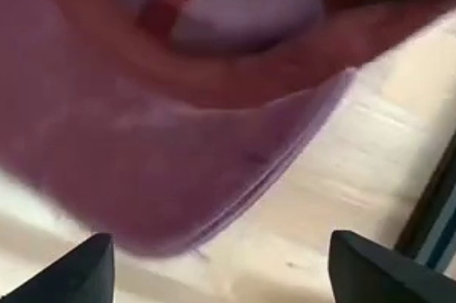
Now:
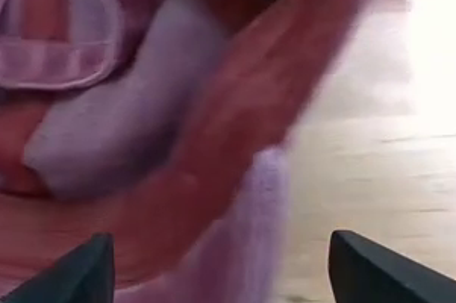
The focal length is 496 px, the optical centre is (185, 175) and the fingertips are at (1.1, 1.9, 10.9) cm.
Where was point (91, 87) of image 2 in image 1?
out of view
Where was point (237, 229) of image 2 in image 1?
[316, 97]
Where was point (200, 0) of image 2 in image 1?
out of view
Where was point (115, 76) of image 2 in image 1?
out of view
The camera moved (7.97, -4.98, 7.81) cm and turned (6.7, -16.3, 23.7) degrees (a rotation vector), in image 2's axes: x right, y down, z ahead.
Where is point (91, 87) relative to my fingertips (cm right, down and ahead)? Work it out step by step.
Same point in image 1: out of view, so can't triangulate
Depth ≈ 14.1 cm
Right of the camera = (x - centre x) × depth / focal length = (91 - 185) × 14.1 / 496 = -2.7 cm
Down from the camera = (y - centre y) × depth / focal length = (87 - 175) × 14.1 / 496 = -2.5 cm
From the fingertips = (right, down, depth) - fingertips = (-2.7, -2.5, 14.1) - (1.1, 1.9, 10.9) = (-3.8, -4.4, 3.2) cm
Would the fingertips close on that exact spot? no
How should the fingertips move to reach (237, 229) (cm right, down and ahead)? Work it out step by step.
Same point in image 1: (316, 97)
Lens distortion: small
Without the rotation = (316, 97) rotated by (-6.7, 16.3, -23.7) degrees = (439, 68)
Shift in x = 439 - 237 = 202 px
Pixels from centre = 439 - 185 = 254 px
Depth = (focal length × move right - pixels from centre × move ahead) / shift = (496 × 7.97 - 254 × 7.81) / 202 = (3953.12 - 1983.74) / 202 = 1969.38 / 202 = 9.7 cm
Right of the camera = (x - centre x) × depth / focal length = (237 - 185) × 9.7 / 496 = 1.0 cm
Down from the camera = (y - centre y) × depth / focal length = (229 - 175) × 9.7 / 496 = 1.1 cm
From the fingertips = (right, down, depth) - fingertips = (1.0, 1.1, 9.7) - (1.1, 1.9, 10.9) = (-0.1, -0.8, -1.2) cm
Would the fingertips close on that exact spot? maybe
